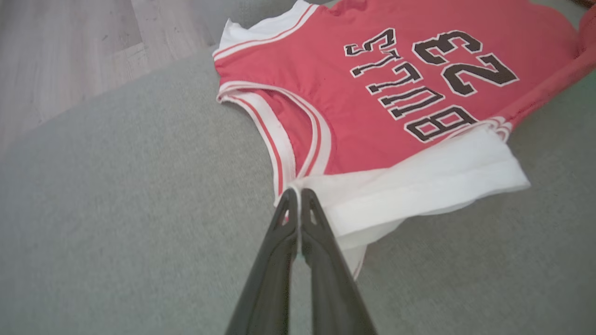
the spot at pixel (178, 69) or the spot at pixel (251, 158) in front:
The spot at pixel (251, 158)
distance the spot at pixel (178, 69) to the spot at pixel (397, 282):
335 mm
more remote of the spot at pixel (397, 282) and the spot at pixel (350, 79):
The spot at pixel (350, 79)
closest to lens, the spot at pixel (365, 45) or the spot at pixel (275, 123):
The spot at pixel (275, 123)
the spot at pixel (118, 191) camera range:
206 mm
